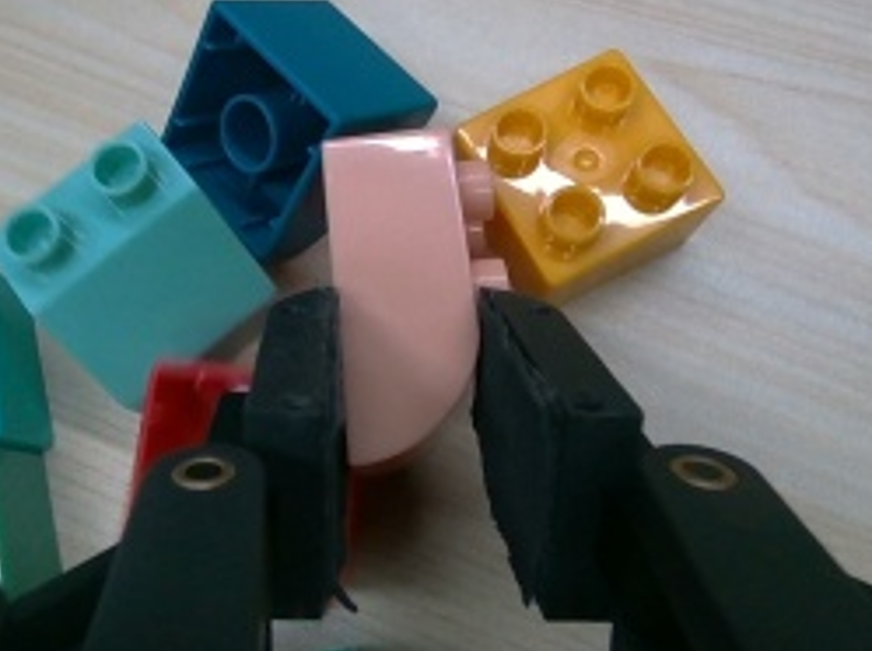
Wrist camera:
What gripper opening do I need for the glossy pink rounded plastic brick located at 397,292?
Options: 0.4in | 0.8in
0.8in
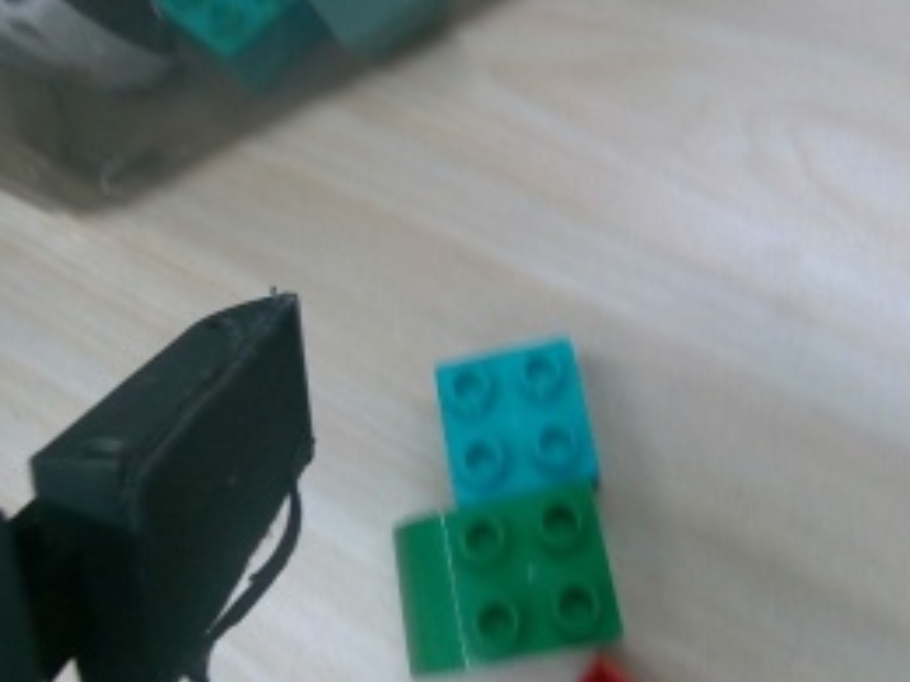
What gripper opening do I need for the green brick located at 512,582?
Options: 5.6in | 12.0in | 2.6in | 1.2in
1.2in
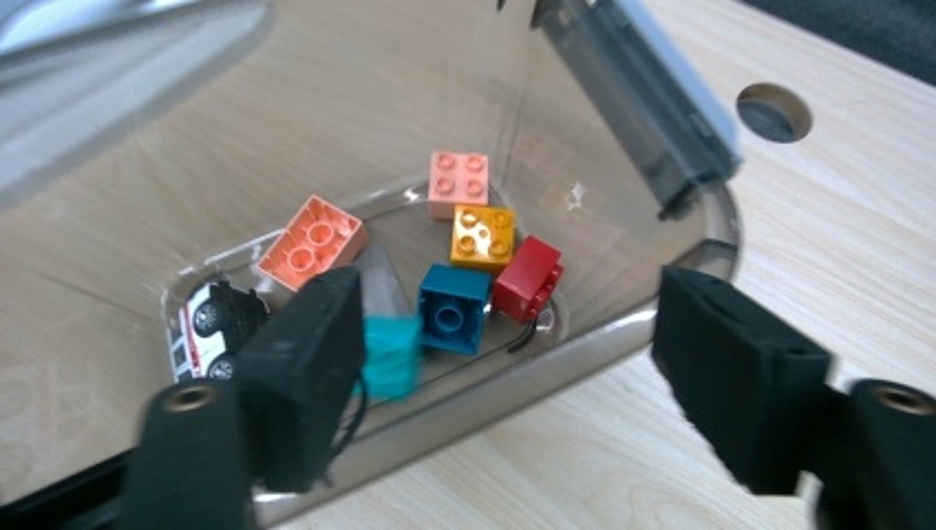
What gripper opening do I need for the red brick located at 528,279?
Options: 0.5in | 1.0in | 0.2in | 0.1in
1.0in
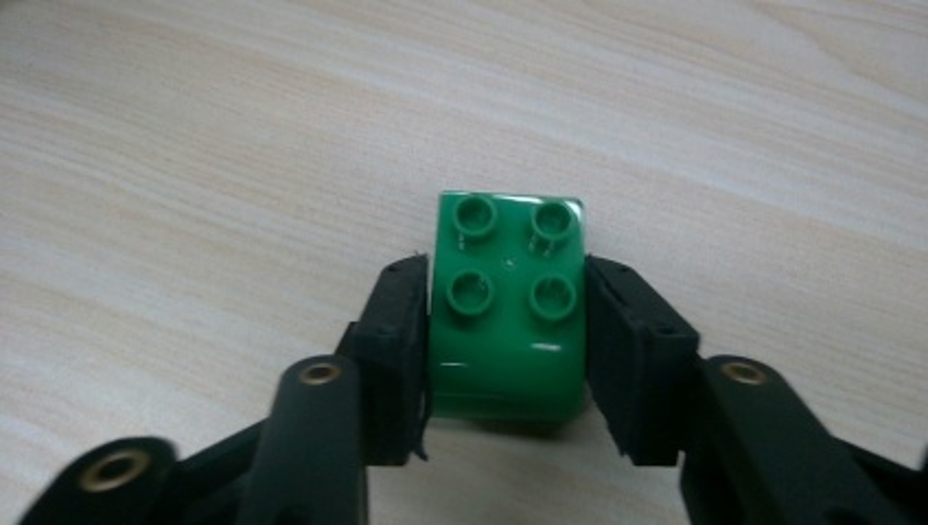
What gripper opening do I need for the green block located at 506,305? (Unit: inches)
1.1in.
